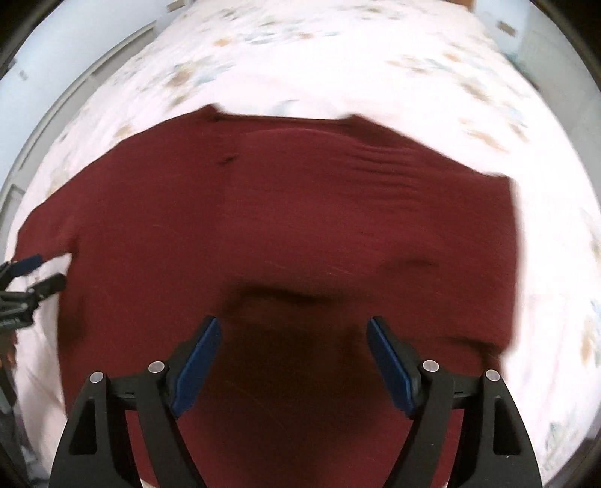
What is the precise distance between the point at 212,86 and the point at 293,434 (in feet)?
1.445

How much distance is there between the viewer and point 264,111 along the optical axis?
0.235m

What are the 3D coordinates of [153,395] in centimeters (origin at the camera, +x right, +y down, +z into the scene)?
(-4.7, 4.6, 5.5)

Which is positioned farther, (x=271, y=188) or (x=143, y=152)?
(x=143, y=152)

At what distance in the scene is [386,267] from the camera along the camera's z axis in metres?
0.158

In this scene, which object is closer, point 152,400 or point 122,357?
point 152,400

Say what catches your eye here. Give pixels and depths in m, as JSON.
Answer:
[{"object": "sweater", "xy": [301, 210], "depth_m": 0.177}]

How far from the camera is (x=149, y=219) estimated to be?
0.189 m

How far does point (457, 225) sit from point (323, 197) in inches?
4.49

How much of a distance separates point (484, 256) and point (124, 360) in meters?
0.324

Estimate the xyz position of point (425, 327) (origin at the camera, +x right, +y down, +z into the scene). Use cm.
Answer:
(9.0, 4.9, 13.9)

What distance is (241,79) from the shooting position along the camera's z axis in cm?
27.1

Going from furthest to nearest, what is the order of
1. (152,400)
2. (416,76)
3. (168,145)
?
(416,76) → (168,145) → (152,400)

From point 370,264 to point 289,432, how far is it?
0.453 feet

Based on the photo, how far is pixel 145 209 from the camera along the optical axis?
193 millimetres

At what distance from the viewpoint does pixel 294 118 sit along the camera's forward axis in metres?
0.220

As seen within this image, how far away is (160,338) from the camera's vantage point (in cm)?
16.0

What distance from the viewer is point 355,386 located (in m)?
0.140
